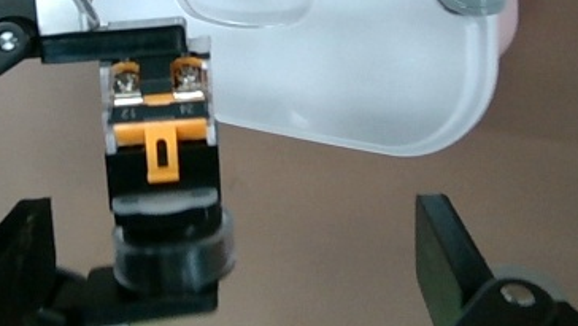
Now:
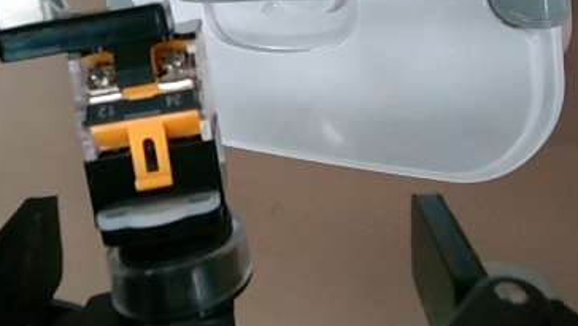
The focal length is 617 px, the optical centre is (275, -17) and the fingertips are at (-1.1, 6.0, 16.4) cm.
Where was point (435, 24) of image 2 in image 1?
[384, 8]
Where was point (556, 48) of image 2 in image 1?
[491, 35]
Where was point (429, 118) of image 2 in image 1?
[373, 95]
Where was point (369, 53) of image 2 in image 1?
[323, 32]
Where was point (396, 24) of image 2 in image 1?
[349, 6]
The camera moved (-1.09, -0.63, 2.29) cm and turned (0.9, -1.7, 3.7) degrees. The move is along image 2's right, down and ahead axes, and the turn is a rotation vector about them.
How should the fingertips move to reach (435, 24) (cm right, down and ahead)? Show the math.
Same point in image 1: (384, 8)
Lens distortion: small
With the camera's turn undone = (384, 8) rotated by (-0.9, 1.7, -3.7) degrees = (405, 10)
Parallax in x = 405 - 435 = -30 px
Pixels from centre = 405 - 275 = 130 px
Depth = (focal length × move right - pixels from centre × move ahead) / parallax = (617 × (-1.09) - 130 × 2.29) / (-30) = (-672.53 - 297.7) / (-30) = -970.23 / (-30) = 32.3 cm
Right of the camera = (x - centre x) × depth / focal length = (435 - 275) × 32.3 / 617 = 8.4 cm
Down from the camera = (y - centre y) × depth / focal length = (24 - (-17)) × 32.3 / 617 = 2.1 cm
From the fingertips = (right, down, depth) - fingertips = (8.4, 2.1, 32.3) - (-1.1, 6.0, 16.4) = (9.5, -3.9, 15.9) cm
Would closing now pinch that exact spot? no
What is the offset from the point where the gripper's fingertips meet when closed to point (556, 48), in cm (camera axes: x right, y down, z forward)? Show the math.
Same point in image 1: (491, 35)
Lens distortion: small
With the camera's turn undone = (491, 35) rotated by (-0.9, 1.7, -3.7) degrees = (515, 31)
Parallax in x = 515 - 556 = -41 px
Pixels from centre = 515 - 275 = 240 px
Depth = (focal length × move right - pixels from centre × move ahead) / parallax = (617 × (-1.09) - 240 × 2.29) / (-41) = (-672.53 - 549.6) / (-41) = -1222.13 / (-41) = 29.8 cm
Right of the camera = (x - centre x) × depth / focal length = (556 - 275) × 29.8 / 617 = 13.6 cm
Down from the camera = (y - centre y) × depth / focal length = (48 - (-17)) × 29.8 / 617 = 3.1 cm
From the fingertips = (right, down, depth) - fingertips = (13.6, 3.1, 29.8) - (-1.1, 6.0, 16.4) = (14.7, -2.9, 13.4) cm
Would closing now pinch that exact spot? no
